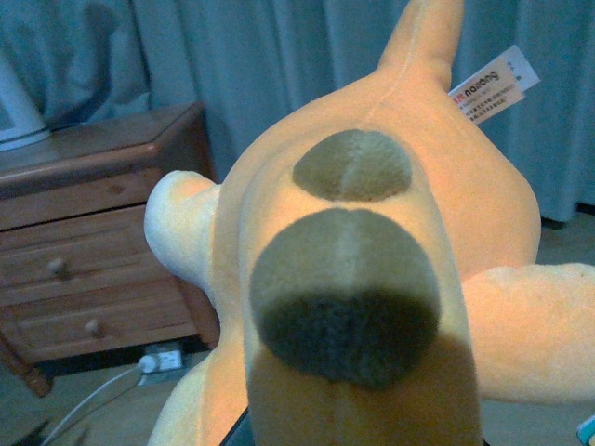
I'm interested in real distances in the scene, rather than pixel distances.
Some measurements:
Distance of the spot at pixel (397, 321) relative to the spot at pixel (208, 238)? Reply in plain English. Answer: The straight-line distance between the spot at pixel (208, 238) and the spot at pixel (397, 321) is 8.8 cm.
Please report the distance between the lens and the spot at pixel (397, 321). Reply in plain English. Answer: Along the camera's viewing axis, the spot at pixel (397, 321) is 6.1 cm out.
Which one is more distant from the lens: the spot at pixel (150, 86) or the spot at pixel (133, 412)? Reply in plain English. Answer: Comparing the spot at pixel (133, 412) and the spot at pixel (150, 86), the more distant object is the spot at pixel (150, 86).
